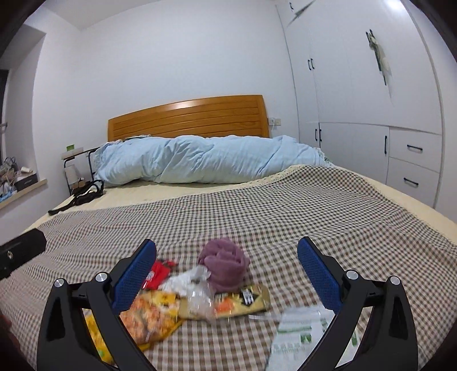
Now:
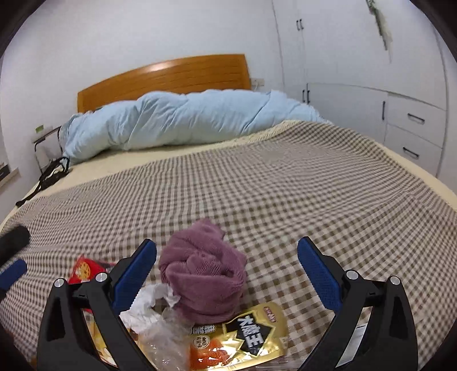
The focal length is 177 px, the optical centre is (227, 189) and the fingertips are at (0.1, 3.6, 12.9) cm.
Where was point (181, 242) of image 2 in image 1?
[214, 245]
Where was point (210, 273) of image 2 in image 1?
[228, 260]
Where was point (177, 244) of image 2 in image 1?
[211, 246]
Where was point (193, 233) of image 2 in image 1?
[220, 241]
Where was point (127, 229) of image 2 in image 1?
[171, 242]
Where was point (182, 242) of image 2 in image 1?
[214, 245]
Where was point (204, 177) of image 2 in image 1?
[225, 211]
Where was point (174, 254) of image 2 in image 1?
[209, 251]
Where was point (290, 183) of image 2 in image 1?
[286, 217]
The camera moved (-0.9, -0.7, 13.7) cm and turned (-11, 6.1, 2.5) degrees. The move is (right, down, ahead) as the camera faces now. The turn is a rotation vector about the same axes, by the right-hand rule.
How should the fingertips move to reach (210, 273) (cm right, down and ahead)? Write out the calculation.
In image 1: (228, 260)
Lens distortion: small
Corrected for the turn = (228, 260) rotated by (11, -6.1, -2.5) degrees = (212, 223)
Parallax in y = 223 - 273 = -50 px
Pixels from centre = 223 - 189 = 34 px
Depth = (focal length · move down - pixels from centre · move ahead) / parallax = (177 · (-0.7) - 34 · 13.7) / (-50) = (-123.9 - 465.8) / (-50) = -589.7 / (-50) = 11.8 cm
Right of the camera ≈ -1.2 cm
Down from the camera ≈ 6.2 cm
From the fingertips = (right, down, depth) - fingertips = (-1.2, 6.2, 11.8) - (0.1, 3.6, 12.9) = (-1.3, 2.6, -1.1) cm
Would the fingertips close on that exact spot? no
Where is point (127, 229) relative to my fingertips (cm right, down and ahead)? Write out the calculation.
In image 1: (171, 242)
Lens distortion: too large to triangulate
Depth by eye ≈ 23.8 cm
Right of the camera ≈ -15.5 cm
Down from the camera ≈ 6.4 cm
From the fingertips = (right, down, depth) - fingertips = (-15.5, 6.4, 23.8) - (0.1, 3.6, 12.9) = (-15.6, 2.8, 10.9) cm
Would the fingertips close on that exact spot? no
